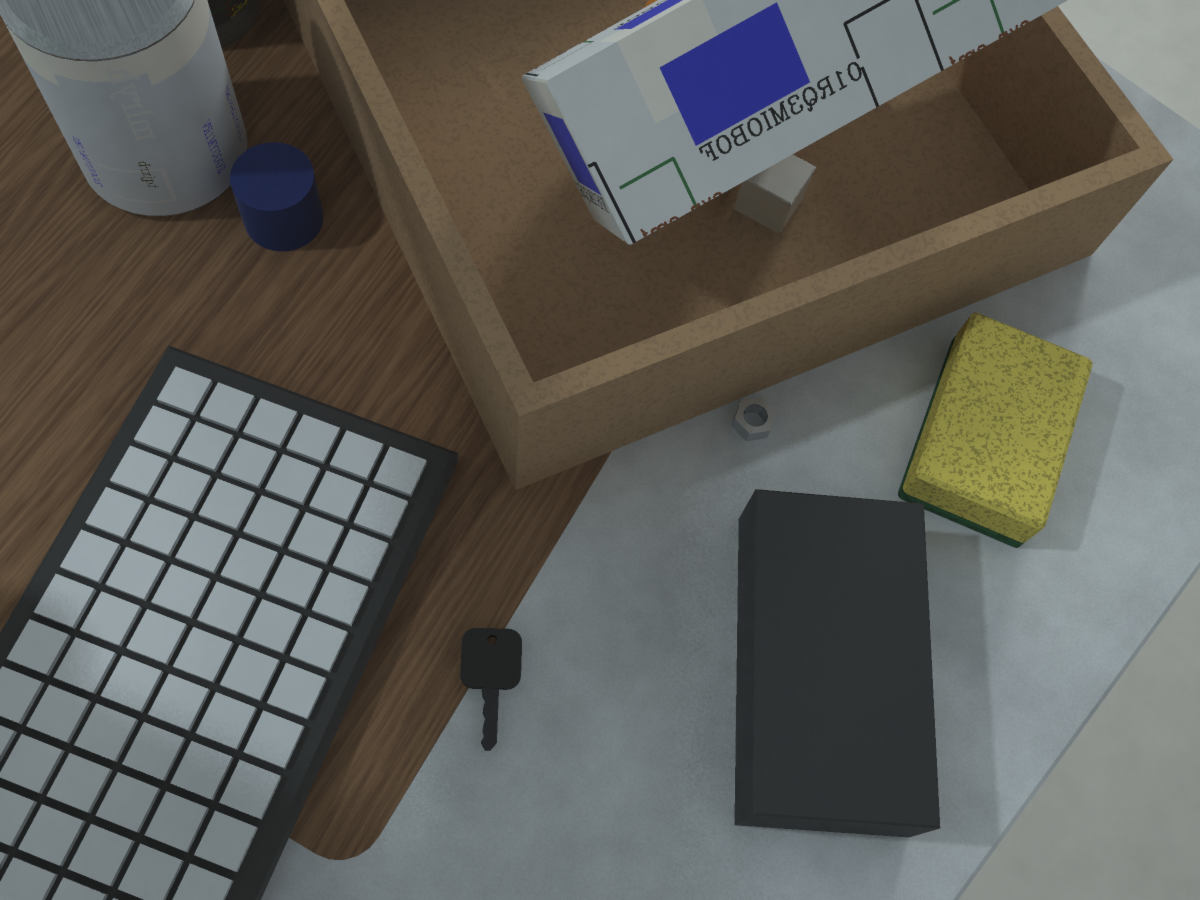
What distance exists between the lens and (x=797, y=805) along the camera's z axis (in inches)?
16.79

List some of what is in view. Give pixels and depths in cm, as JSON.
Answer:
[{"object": "cylinder", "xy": [277, 196], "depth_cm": 51.1}, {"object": "key", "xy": [491, 671], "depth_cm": 46.9}]

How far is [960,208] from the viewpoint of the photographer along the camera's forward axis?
0.574m

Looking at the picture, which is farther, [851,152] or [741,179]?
[851,152]

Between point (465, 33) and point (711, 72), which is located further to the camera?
point (465, 33)

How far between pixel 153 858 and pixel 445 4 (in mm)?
412

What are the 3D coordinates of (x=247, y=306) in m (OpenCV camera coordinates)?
(-0.154, -0.063, 0.526)

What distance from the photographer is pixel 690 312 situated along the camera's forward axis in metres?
0.540

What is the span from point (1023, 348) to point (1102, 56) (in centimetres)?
154.4

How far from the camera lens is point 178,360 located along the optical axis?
1.633 feet

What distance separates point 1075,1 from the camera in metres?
1.874

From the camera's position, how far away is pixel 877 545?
468mm

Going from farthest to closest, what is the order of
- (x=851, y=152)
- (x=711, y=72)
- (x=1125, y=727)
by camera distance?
(x=1125, y=727)
(x=851, y=152)
(x=711, y=72)

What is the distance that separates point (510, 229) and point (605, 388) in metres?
0.135

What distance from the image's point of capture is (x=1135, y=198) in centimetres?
52.8

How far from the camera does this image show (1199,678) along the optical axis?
1460 millimetres

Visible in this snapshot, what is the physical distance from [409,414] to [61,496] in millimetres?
143

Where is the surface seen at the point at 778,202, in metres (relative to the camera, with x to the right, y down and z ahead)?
(0.080, -0.111, 0.541)
